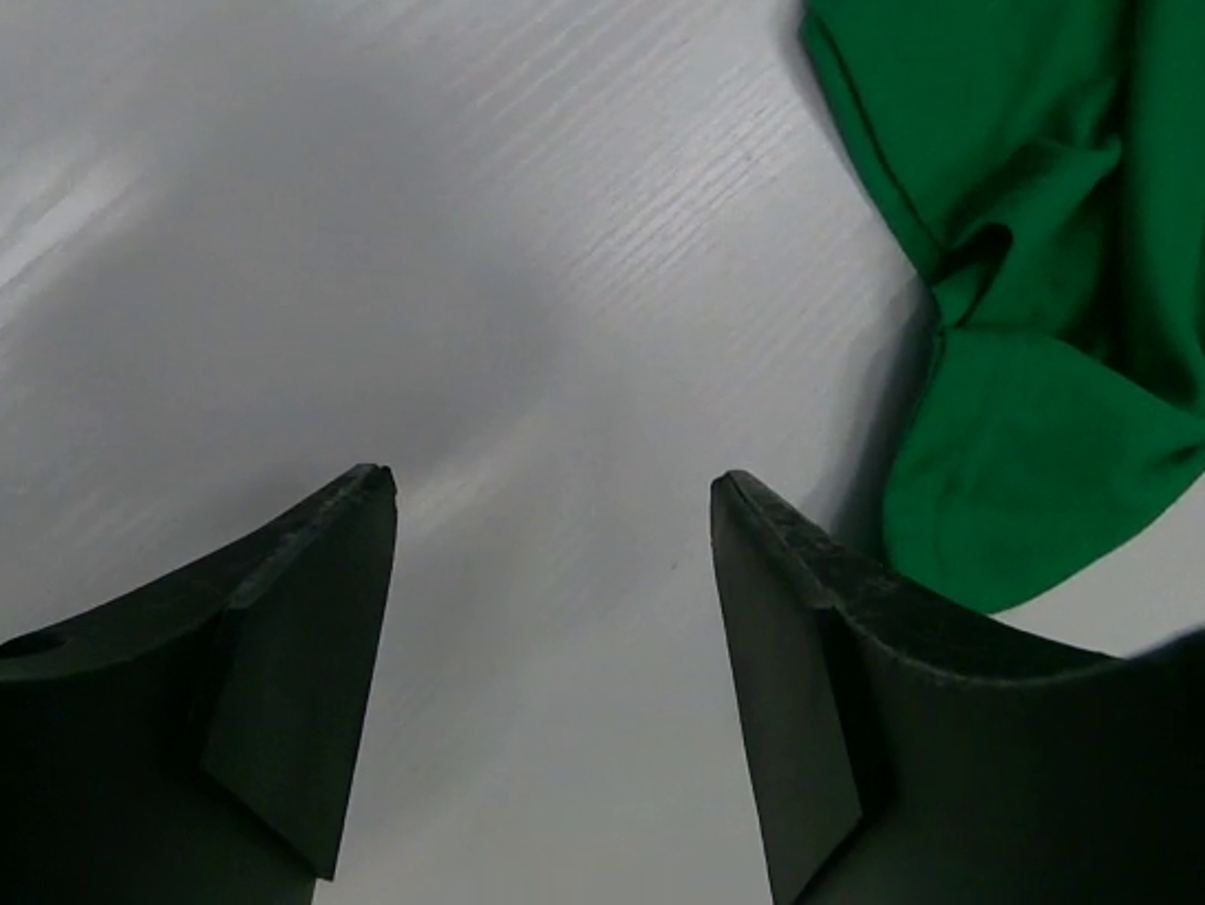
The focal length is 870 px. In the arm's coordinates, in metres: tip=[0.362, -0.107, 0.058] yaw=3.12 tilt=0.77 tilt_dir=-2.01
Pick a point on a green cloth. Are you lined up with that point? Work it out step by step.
Green cloth: pixel (1047, 32)
Going straight down, the gripper lands at: (486, 423)
Error right in the picture ≈ 0.152 m
Error up in the picture ≈ 0.090 m
Picture right, in the arm's axes = (cos(yaw), sin(yaw)) = (cos(3.12), sin(3.12)) = (-1.000, 0.022)
Picture up, in the arm's axes = (-sin(yaw), cos(yaw)) = (-0.022, -1.000)
Move = error right × picture right + error up × picture up = 0.152 × (-1.000, 0.022) + 0.090 × (-0.022, -1.000) = (-0.154, -0.087) m
Goal = tip + move = (0.362, -0.107) + (-0.154, -0.087) = (0.208, -0.194) m
Length of the move = √((-0.154)² + (-0.087)²) = 0.177 m
Lined up (within 0.02 m)? 0.177 ≥ 0.02, so no
